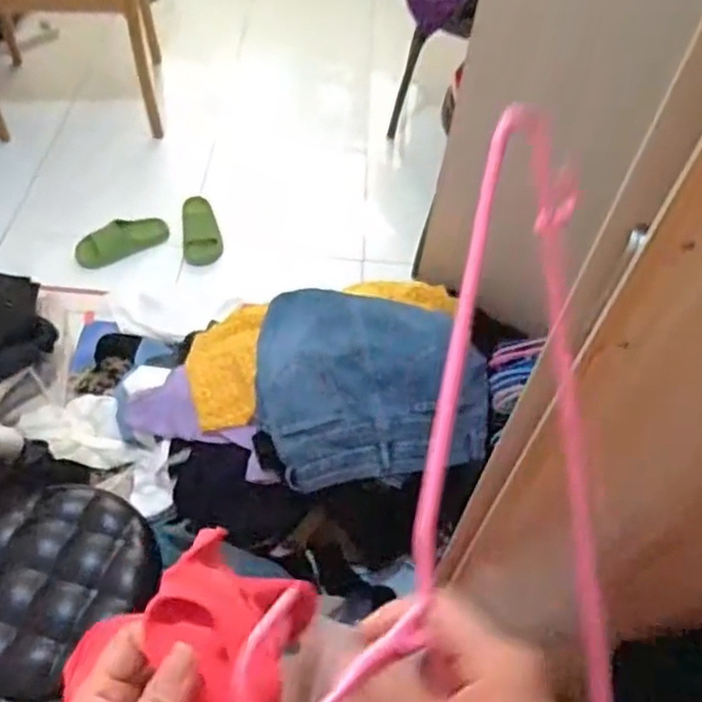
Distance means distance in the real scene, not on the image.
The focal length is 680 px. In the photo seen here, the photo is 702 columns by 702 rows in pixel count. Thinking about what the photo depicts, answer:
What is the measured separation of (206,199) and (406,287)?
0.86 metres

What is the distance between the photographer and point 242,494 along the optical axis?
1.23 meters

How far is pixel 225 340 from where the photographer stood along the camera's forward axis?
1.33m

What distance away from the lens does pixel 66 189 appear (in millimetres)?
1893

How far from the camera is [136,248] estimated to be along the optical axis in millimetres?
1779

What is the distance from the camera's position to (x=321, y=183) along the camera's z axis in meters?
2.06

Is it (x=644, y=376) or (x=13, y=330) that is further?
(x=13, y=330)

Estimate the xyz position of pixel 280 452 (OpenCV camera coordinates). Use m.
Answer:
(-0.121, 0.174, 1.169)

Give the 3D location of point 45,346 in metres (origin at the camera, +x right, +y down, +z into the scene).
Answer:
(-0.665, -0.009, 1.479)

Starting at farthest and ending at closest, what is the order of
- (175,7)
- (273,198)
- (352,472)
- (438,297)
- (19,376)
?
(175,7)
(273,198)
(19,376)
(438,297)
(352,472)

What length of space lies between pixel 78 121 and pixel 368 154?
2.978 ft

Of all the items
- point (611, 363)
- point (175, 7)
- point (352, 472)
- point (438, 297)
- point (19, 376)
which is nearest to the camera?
point (611, 363)

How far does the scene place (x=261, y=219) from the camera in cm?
191.6

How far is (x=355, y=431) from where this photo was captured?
3.779ft

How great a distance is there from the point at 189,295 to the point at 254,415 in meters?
0.67

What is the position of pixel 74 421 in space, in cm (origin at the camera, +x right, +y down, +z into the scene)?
(-58.3, 14.8, 143.2)

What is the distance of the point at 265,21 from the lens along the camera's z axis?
8.416 ft

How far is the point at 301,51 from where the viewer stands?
265.5cm

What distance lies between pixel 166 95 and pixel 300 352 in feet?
5.00

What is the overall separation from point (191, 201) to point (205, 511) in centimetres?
97.7

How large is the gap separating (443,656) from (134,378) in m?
1.19

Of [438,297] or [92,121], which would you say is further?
[92,121]

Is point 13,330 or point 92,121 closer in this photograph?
point 13,330
